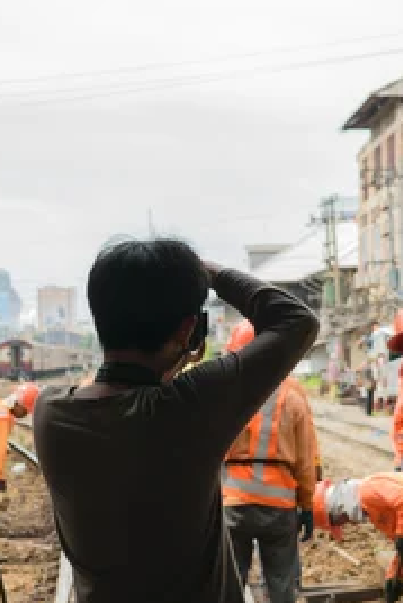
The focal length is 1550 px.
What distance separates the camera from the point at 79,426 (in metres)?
3.04

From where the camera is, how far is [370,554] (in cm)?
1391

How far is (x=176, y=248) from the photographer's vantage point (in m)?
3.08

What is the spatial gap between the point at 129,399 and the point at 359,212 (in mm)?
77603

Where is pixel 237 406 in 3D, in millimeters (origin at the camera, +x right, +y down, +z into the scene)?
(70, 205, 3035)

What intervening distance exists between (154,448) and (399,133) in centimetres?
6698

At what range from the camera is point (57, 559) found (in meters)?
14.5

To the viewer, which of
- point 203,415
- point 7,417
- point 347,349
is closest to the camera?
point 203,415

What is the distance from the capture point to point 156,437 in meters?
2.98

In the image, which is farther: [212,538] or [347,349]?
[347,349]

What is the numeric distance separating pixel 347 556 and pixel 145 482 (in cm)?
1071

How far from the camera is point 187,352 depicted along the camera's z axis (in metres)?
3.16

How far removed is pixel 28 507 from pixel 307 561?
281 inches

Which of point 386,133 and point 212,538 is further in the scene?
point 386,133

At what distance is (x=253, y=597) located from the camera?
11283mm

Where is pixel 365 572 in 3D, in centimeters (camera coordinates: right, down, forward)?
(136, 225, 1283)

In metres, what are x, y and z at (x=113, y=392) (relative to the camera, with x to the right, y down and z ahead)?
(-0.17, 0.18, 3.06)

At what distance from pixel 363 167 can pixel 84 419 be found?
77.3m

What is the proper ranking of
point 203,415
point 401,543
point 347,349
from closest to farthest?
point 203,415, point 401,543, point 347,349

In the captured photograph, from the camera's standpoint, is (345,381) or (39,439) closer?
(39,439)

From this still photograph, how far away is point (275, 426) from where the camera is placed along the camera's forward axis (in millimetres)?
8193

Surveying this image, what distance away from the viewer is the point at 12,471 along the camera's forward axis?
25142 mm

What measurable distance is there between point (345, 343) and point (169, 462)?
6640cm
